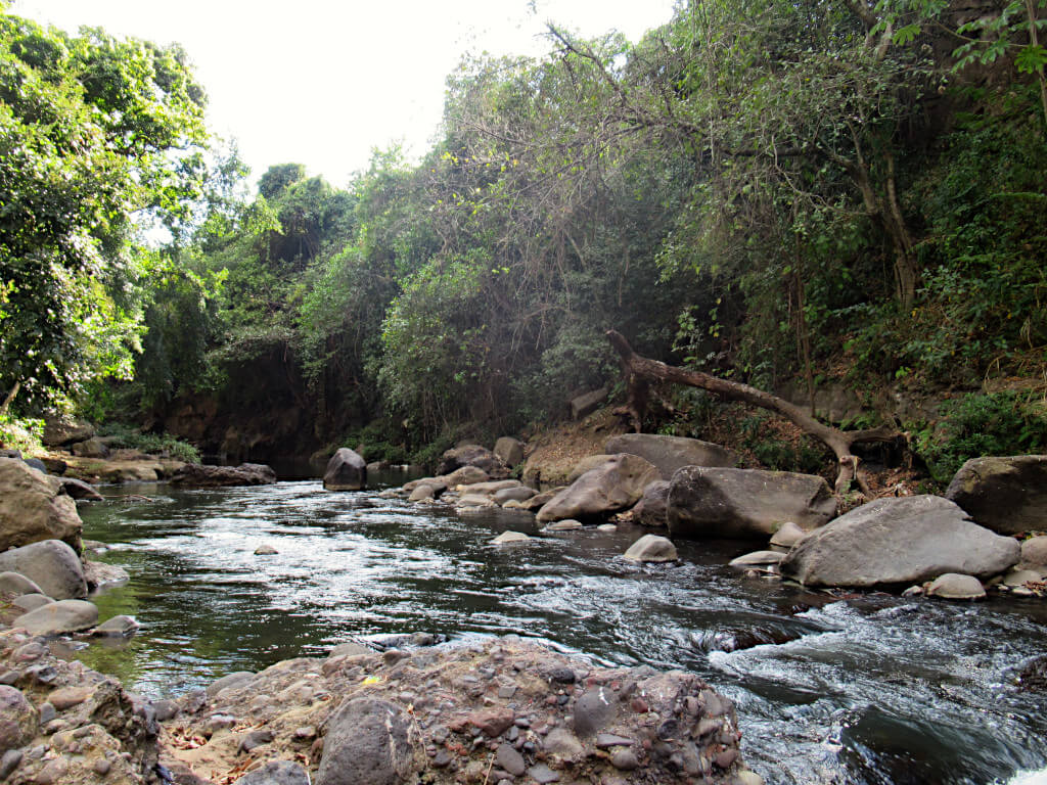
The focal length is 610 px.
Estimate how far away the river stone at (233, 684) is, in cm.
301.6
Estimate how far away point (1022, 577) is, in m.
4.824
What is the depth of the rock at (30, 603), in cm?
423.0
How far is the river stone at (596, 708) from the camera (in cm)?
225.0
